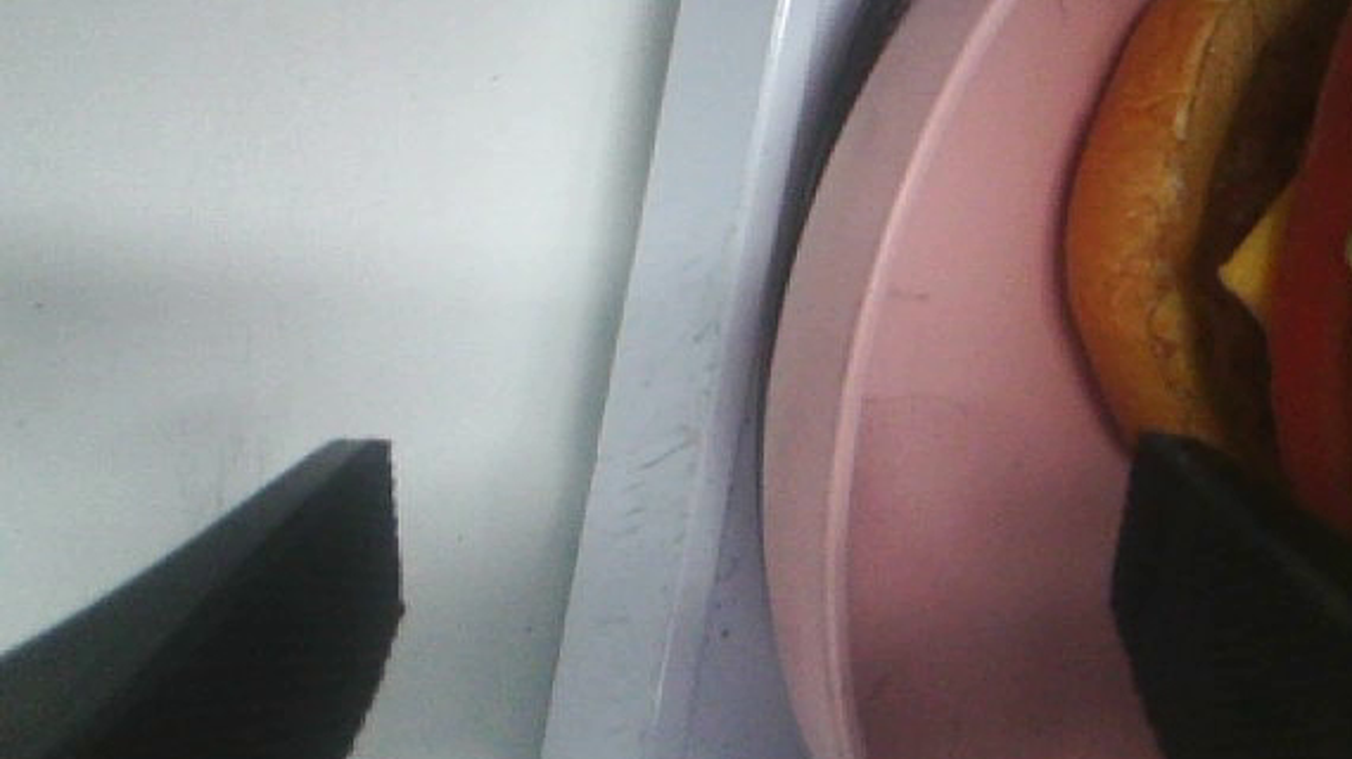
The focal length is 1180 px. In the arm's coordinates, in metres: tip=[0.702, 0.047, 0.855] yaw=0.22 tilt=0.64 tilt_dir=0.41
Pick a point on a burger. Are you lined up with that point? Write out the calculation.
Burger: at (1282, 217)
Going straight down, the gripper lands at: (395, 283)
Offset right in the picture: about 0.092 m
Offset up in the picture: about 0.019 m
Picture right, in the arm's axes = (cos(yaw), sin(yaw)) = (cos(0.22), sin(0.22)) = (0.976, 0.218)
Picture up, in the arm's axes = (-sin(yaw), cos(yaw)) = (-0.218, 0.976)
Move = offset right * picture right + offset up * picture up = 0.092 * (0.976, 0.218) + 0.019 * (-0.218, 0.976) = (0.086, 0.039) m
New position = tip + move = (0.702, 0.047) + (0.086, 0.039) = (0.788, 0.086) m
Length of the move = sqrt(0.086^2 + 0.039^2) = 0.094 m
Lined up (within 0.02 m)? 0.094 >= 0.02, so no
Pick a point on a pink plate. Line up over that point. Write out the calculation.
Pink plate: at (949, 475)
Going straight down, the gripper lands at: (395, 283)
Offset right in the picture: about 0.069 m
Offset up in the picture: about -0.030 m
Picture right, in the arm's axes = (cos(yaw), sin(yaw)) = (cos(0.22), sin(0.22)) = (0.976, 0.218)
Picture up, in the arm's axes = (-sin(yaw), cos(yaw)) = (-0.218, 0.976)
Move = offset right * picture right + offset up * picture up = 0.069 * (0.976, 0.218) + (-0.030) * (-0.218, 0.976) = (0.074, -0.014) m
New position = tip + move = (0.702, 0.047) + (0.074, -0.014) = (0.776, 0.033) m
Length of the move = sqrt(0.074^2 + (-0.014)^2) = 0.075 m
Lined up before moving (within 0.02 m)? 0.075 >= 0.02, so no
